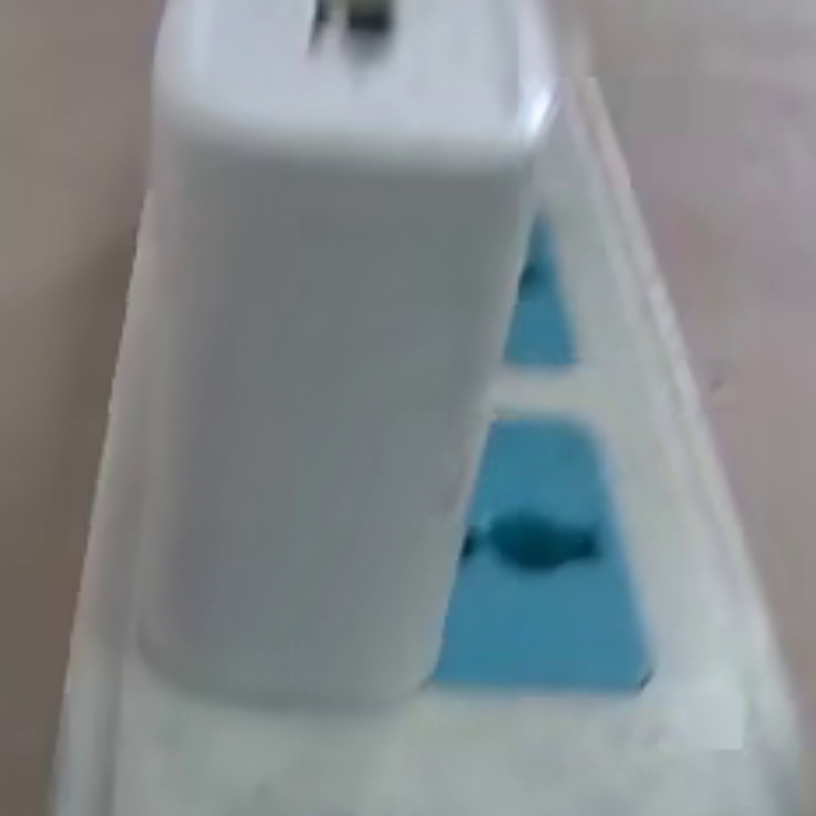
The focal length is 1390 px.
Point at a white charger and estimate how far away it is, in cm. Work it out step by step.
Location: (351, 57)
Edges: (161, 276), (505, 319)
Apparent size = sqrt((505 - 161)**2 + (319 - 276)**2) = 347 px
Actual size ~ 2.4 cm
Distance from the camera = focal length * actual size / apparent size = 1390 * 2.4 / 347 = 9.6 cm
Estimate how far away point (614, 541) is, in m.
0.12
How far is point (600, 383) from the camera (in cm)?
14.2
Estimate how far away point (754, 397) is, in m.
0.19
